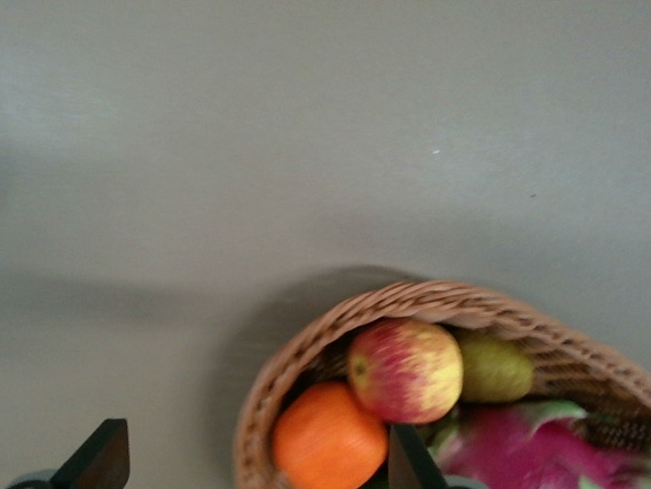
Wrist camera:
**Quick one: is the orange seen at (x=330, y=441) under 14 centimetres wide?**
Yes

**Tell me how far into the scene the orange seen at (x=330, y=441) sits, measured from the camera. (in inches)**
10.9

